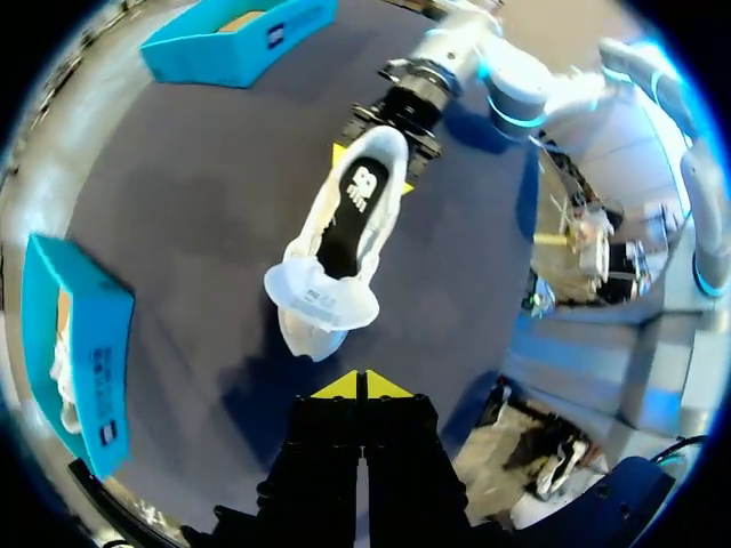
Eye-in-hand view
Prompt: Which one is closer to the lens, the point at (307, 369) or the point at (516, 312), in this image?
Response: Going with the point at (307, 369).

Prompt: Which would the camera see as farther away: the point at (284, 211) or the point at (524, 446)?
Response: The point at (524, 446), by depth.

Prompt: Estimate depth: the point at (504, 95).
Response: Close to 0.231 metres.

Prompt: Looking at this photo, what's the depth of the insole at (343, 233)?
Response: Depth: 0.301 metres.

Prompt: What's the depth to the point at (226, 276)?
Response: About 0.295 metres.

